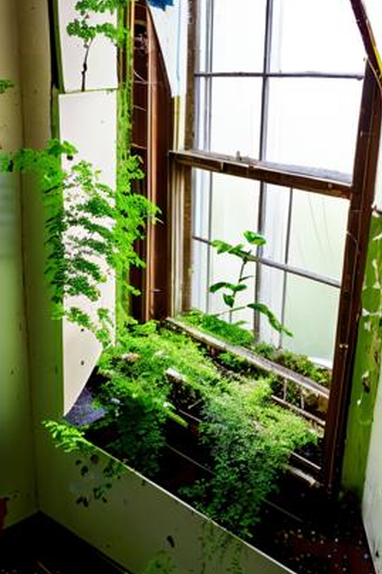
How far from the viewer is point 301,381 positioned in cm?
214

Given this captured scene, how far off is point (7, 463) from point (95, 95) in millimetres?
1467

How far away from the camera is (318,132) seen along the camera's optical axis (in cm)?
196

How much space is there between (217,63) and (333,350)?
3.24 ft

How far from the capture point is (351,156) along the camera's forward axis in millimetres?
1903

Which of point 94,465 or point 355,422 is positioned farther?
point 94,465

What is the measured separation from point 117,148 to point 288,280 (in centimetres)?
80

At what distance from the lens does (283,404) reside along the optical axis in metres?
2.15

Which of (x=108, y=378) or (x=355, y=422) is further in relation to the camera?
(x=108, y=378)

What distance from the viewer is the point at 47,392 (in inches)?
103

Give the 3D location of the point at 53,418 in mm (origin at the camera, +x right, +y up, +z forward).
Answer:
(-537, -512, 2619)

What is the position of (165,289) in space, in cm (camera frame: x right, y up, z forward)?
(-10, -1, 254)

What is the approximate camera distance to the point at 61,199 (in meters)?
2.26

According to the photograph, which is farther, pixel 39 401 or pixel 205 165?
pixel 39 401

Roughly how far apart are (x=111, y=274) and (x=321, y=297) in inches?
32.1

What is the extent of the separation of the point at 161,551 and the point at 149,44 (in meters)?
1.73

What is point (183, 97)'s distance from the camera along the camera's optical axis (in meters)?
2.32

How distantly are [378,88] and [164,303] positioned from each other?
1.18 meters

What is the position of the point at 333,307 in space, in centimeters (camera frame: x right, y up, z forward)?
(42, -6, 203)

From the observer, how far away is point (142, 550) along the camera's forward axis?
2399 millimetres

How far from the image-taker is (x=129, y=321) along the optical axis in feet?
7.96
